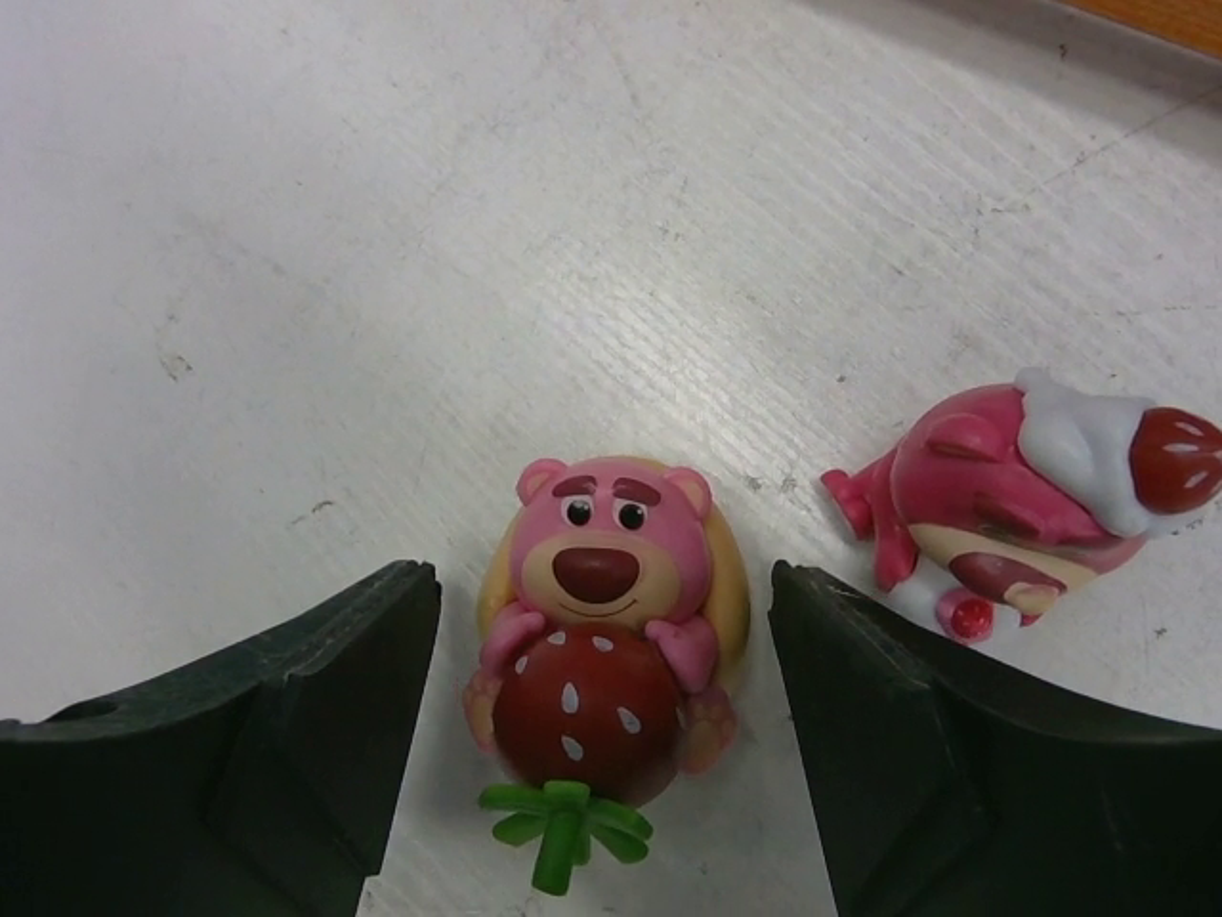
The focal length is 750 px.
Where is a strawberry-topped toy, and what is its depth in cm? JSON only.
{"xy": [613, 597], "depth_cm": 12.2}
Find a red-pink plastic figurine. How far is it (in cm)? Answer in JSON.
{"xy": [1024, 488], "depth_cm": 10.0}
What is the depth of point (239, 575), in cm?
17.2
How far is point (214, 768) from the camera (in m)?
0.07
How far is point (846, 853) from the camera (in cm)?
10.6
